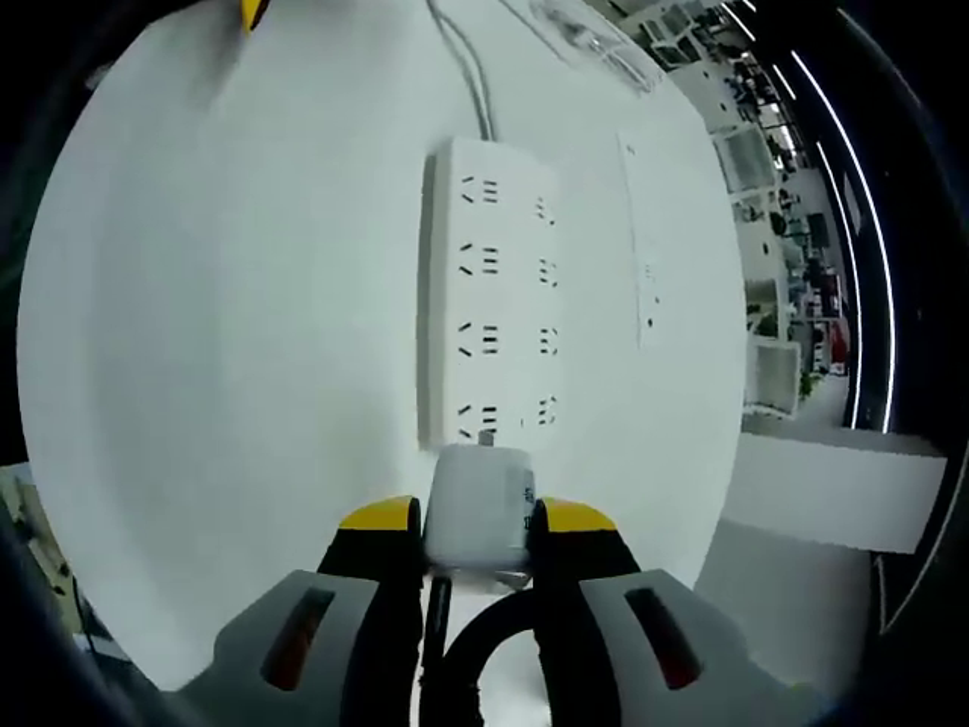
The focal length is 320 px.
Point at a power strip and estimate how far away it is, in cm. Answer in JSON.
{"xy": [489, 287], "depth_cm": 18.3}
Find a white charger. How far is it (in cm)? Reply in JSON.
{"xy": [482, 509], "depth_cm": 9.4}
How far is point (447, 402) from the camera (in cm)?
17.8
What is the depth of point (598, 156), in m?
0.280
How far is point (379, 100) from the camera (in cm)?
16.0
